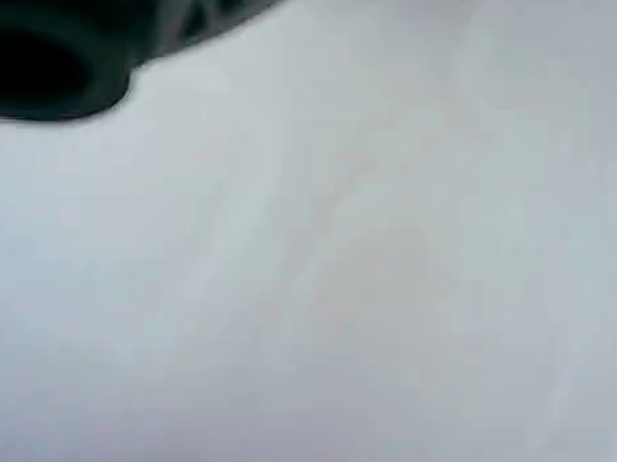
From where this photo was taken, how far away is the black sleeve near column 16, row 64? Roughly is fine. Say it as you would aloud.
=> seventy-five millimetres
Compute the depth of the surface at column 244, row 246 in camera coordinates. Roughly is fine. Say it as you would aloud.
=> two hundred fifty millimetres
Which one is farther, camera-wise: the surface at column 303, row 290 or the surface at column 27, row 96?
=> the surface at column 303, row 290
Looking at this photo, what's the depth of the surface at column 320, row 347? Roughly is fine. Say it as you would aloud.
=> two hundred fifty-two millimetres
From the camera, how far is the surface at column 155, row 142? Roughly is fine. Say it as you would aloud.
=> two hundred forty-nine millimetres
